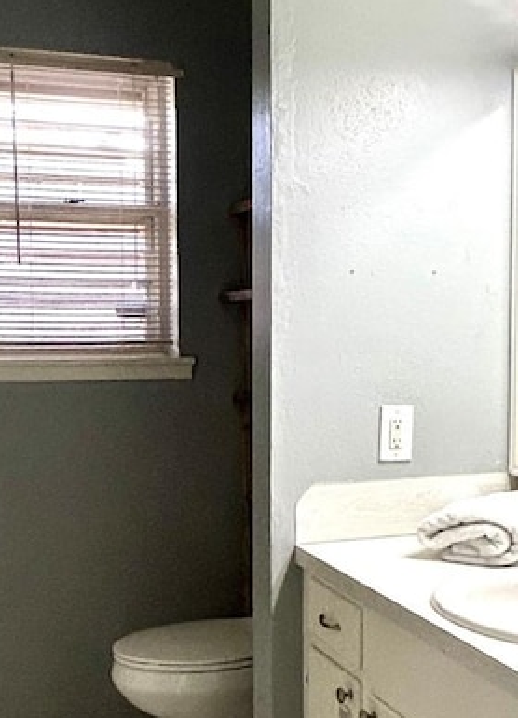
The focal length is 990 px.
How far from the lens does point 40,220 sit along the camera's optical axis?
114 inches

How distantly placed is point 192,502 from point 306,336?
1.06 m

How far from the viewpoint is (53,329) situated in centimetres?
292

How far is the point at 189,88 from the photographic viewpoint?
3018mm

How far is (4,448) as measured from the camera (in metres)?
2.85

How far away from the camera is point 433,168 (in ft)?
7.38

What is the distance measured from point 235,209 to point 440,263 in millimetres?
893

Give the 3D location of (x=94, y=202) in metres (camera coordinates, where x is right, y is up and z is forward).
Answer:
(-0.49, 0.46, 2.95)

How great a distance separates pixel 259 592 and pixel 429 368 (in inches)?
25.0

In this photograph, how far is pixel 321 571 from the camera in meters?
2.05

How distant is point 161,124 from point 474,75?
1066 mm

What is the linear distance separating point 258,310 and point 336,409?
0.28 m

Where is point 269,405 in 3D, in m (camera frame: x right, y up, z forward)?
(0.02, -0.10, 2.15)

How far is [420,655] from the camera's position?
5.48 feet

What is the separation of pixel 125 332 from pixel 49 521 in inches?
23.8

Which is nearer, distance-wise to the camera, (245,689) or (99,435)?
(245,689)

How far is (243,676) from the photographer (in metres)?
2.48

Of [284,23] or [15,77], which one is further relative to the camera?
[15,77]

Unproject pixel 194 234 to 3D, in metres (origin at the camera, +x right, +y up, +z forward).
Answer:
(-0.20, 0.38, 3.02)

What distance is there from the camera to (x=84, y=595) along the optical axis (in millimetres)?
2941

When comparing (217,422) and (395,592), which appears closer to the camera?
(395,592)

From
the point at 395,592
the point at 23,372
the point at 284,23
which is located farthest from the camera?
the point at 23,372

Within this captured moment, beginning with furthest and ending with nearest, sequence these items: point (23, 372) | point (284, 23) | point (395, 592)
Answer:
point (23, 372), point (284, 23), point (395, 592)
